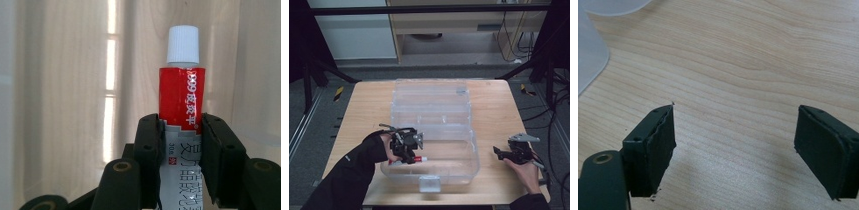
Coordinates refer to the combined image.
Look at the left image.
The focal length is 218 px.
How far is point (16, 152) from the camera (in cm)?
18.3
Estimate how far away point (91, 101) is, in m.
0.182
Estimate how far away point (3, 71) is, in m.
0.177
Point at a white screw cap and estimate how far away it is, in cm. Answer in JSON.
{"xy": [183, 44], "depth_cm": 9.2}
